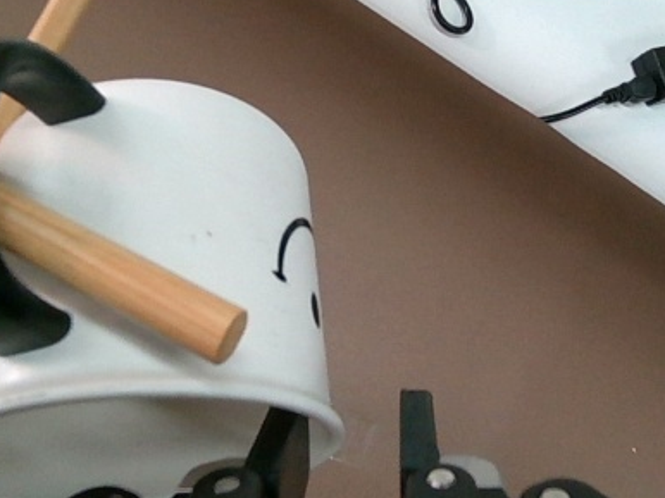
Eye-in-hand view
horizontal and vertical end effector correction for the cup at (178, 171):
left 3.9 cm and up 6.5 cm
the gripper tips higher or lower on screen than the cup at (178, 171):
lower
